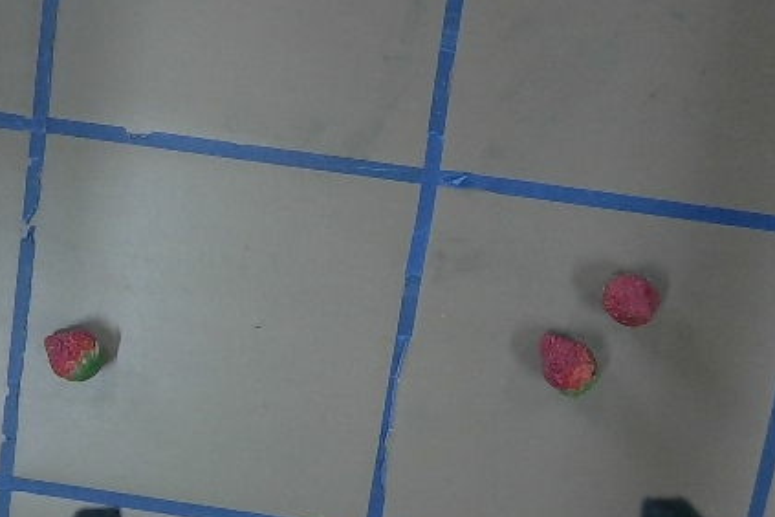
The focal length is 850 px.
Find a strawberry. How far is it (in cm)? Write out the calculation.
Location: (568, 360)
Edge pixels: (568, 338), (568, 395)
Size in the image = 395 − 338 = 57 px
Physical size ≈ 3.3 cm
Depth = focal length × physical size / size in the image = 850 × 3.3 / 57 = 49.2 cm
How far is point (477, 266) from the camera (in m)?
0.522
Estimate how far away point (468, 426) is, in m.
0.535
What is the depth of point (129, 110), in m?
0.521
